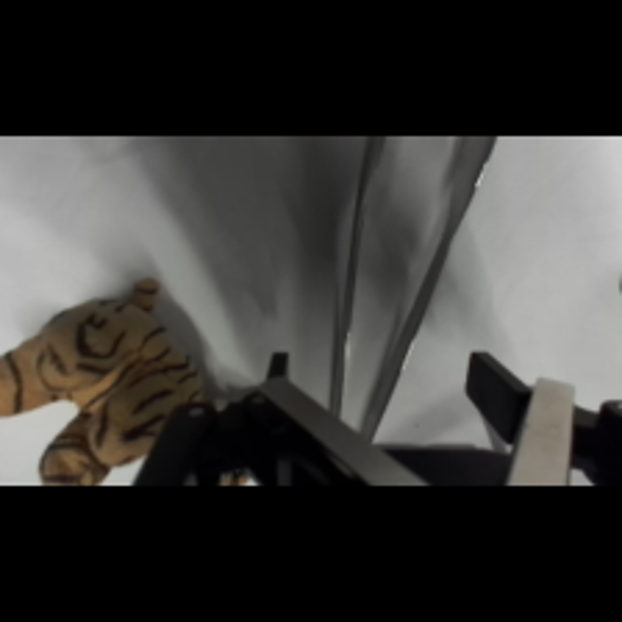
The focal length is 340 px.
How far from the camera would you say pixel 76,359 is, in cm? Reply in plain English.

Pixel 76,359 lies at roughly 11.3 centimeters from the camera.

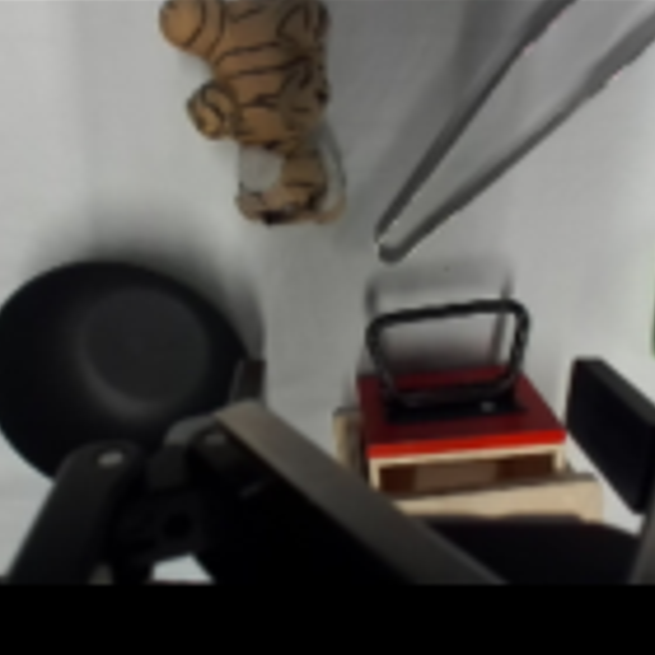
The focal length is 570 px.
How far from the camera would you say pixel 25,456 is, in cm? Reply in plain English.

Pixel 25,456 lies at roughly 37.0 centimeters from the camera.

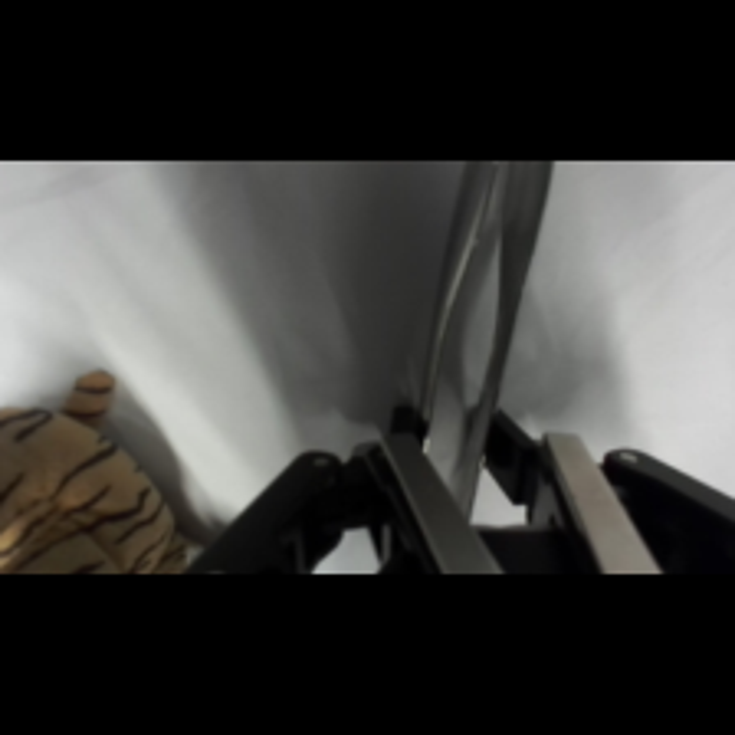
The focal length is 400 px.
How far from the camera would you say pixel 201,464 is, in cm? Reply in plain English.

Pixel 201,464 lies at roughly 15.8 centimeters from the camera.

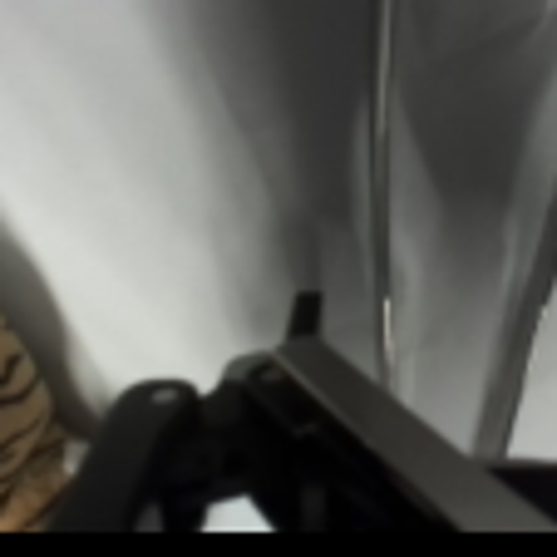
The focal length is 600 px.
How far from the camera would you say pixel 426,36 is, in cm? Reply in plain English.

Pixel 426,36 lies at roughly 13.9 centimeters from the camera.

